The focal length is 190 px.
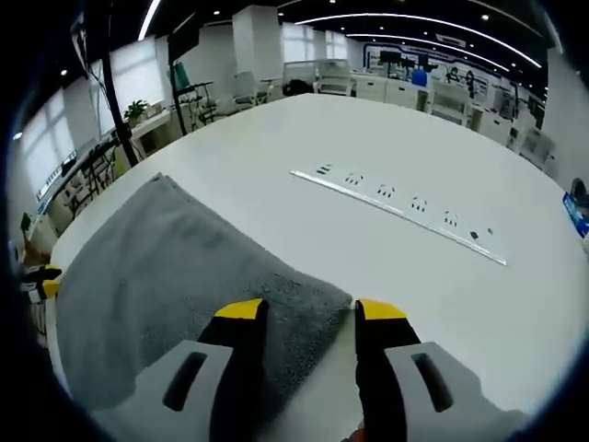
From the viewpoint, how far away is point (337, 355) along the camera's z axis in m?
0.10

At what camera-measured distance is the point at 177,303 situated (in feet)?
0.39

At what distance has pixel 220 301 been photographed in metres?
0.12

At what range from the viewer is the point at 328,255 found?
0.507 ft

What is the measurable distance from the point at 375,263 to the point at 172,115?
7.133 feet

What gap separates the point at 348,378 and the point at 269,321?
63 mm

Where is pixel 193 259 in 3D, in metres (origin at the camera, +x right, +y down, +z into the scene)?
(-0.100, 0.040, 0.152)

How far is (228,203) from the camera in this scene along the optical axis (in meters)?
0.21

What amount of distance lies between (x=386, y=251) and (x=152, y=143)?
3709 millimetres

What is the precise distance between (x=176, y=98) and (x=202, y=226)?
1691mm

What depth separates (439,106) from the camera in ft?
5.16

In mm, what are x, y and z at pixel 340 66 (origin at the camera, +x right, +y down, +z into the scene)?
(466, -1903, 1948)

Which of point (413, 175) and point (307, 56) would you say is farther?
point (307, 56)

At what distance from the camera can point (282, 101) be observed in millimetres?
663

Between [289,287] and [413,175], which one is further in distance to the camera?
[413,175]

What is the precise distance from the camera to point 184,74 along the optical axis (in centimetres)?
103.0

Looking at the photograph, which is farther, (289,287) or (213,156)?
(213,156)

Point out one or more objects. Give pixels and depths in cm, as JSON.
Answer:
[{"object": "towel", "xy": [175, 267], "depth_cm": 14.5}, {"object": "recessed power strip", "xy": [396, 198], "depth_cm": 20.1}]
